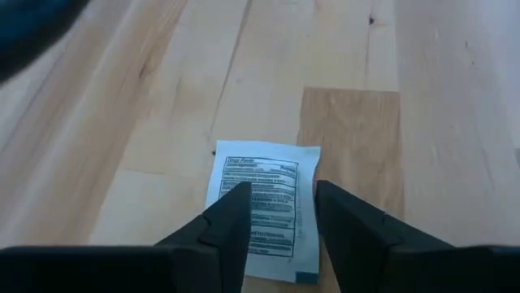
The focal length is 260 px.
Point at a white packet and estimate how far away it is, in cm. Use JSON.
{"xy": [273, 165], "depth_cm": 11.8}
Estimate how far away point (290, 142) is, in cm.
12.2
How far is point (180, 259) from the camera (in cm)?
3.7
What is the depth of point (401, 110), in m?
0.121
